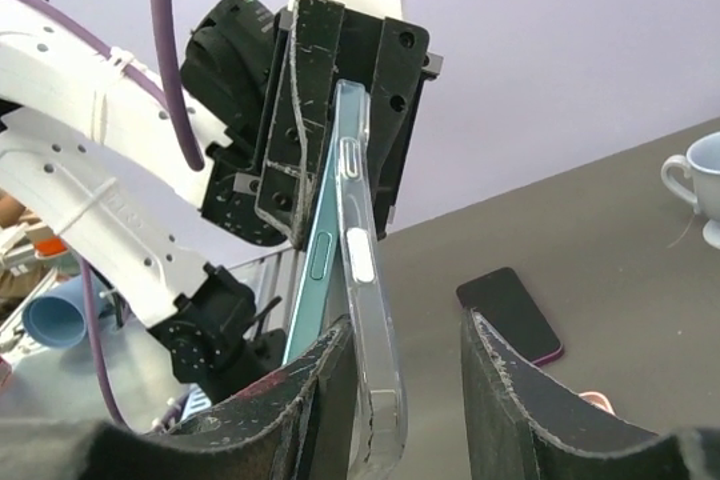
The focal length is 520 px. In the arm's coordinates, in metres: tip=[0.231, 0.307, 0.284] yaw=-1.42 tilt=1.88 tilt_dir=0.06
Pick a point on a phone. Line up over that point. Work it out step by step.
Phone: at (496, 295)
Where the gripper would land: below the image
Gap right in the image: about 0.014 m
Gap up in the image: about 0.339 m
Image right, in the arm's axes = (cos(yaw), sin(yaw)) = (cos(-1.42), sin(-1.42)) = (0.150, -0.989)
Image up, in the arm's axes = (-sin(yaw), cos(yaw)) = (0.989, 0.150)
Move = gap right * image right + gap up * image up = 0.014 * (0.150, -0.989) + 0.339 * (0.989, 0.150) = (0.337, 0.037) m
Target = tip + move = (0.231, 0.307) + (0.337, 0.037) = (0.568, 0.344) m
Length of the move = sqrt(0.337^2 + 0.037^2) = 0.339 m
Lined up already (within 0.02 m)? 0.339 >= 0.02, so no
